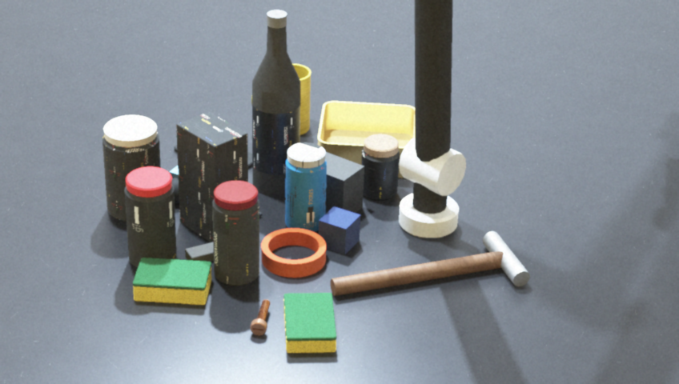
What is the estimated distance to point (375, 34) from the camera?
8.733 feet

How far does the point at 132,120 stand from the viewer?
78.84 inches

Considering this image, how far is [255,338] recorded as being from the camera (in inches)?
70.39

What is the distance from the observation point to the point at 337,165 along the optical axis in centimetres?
204.9

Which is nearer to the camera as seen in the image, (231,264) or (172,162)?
(231,264)

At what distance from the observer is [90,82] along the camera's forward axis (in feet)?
7.993

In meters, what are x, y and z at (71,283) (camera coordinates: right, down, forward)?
(-0.385, 0.132, 1.884)

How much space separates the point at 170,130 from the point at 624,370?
928mm

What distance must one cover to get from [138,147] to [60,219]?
0.602 ft

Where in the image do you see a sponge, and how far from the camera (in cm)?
(309, 322), 177.7 cm

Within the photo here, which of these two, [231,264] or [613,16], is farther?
[613,16]

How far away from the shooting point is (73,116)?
232.1 centimetres

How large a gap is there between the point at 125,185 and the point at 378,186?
0.399 metres

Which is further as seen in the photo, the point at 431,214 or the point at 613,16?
the point at 613,16

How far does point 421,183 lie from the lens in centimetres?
198.5

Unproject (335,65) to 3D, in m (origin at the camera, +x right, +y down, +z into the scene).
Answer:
(-0.007, -0.245, 2.534)

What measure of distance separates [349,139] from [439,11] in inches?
19.56

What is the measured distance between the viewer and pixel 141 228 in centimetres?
187.3
